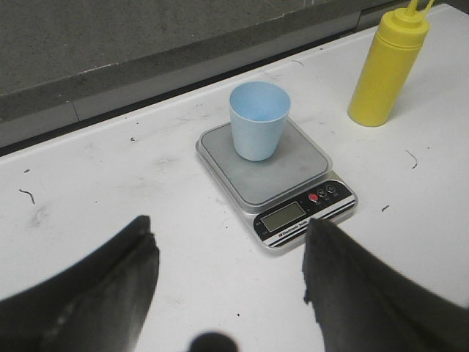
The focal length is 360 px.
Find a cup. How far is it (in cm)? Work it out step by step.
Position in the image: (259, 104)
Opposite edges: (260, 81), (260, 160)
Size in pixels = 160 − 81 = 79 px
Actual size ≈ 9.9 cm
Depth = focal length × actual size / size in pixels = 360 × 9.9 / 79 = 45.1 cm
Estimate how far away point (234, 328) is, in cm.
37.1
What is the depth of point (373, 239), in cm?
44.5
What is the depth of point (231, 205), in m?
0.47
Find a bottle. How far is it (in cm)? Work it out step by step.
Position in the image: (403, 28)
Opposite edges: (369, 51), (411, 68)
Size in pixels = √((411 − 369)² + (68 − 51)²) = 45 px
Actual size ≈ 6.1 cm
Depth = focal length × actual size / size in pixels = 360 × 6.1 / 45 = 48.8 cm
